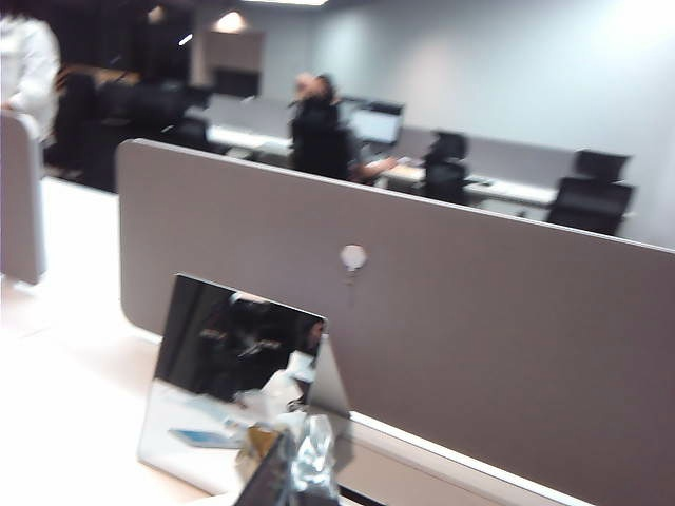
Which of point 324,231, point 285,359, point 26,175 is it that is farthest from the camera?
point 26,175

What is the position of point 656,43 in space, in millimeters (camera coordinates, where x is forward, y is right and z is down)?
(3050, 1993, -1323)

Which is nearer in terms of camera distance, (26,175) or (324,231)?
(324,231)

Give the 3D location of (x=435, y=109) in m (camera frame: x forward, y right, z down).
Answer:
(3.715, 0.707, -1.100)

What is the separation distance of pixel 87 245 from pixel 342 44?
3229 millimetres

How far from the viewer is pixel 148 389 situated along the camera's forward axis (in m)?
0.713

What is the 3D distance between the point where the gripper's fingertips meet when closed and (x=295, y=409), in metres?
0.443

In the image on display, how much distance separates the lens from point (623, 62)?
314.4 cm

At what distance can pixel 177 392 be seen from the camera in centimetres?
56.4

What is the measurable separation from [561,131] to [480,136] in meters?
0.549

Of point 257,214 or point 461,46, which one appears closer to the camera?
point 257,214

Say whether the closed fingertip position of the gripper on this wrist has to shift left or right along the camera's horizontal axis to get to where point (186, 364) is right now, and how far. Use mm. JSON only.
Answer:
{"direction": "left", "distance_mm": 174}

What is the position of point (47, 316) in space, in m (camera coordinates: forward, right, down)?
(0.871, -0.534, 0.118)

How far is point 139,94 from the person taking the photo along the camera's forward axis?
2371 millimetres

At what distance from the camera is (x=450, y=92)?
3.640m

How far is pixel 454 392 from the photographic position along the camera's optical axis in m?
0.627

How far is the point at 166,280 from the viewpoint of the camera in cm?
77.3

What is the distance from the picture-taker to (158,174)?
0.722 meters

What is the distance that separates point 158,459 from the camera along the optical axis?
568mm

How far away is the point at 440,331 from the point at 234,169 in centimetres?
35.5

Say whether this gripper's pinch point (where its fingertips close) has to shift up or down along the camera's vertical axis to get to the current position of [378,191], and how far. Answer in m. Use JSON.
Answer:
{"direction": "up", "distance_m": 0.112}

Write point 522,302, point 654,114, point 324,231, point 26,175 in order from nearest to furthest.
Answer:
point 522,302 → point 324,231 → point 26,175 → point 654,114

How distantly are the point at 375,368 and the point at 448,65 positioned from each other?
3411 mm

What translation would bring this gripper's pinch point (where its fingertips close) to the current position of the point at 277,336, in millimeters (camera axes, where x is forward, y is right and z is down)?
(427, -63, 56)

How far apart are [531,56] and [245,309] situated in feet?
11.375

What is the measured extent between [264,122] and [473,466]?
377.5cm

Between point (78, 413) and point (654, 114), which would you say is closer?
point (78, 413)
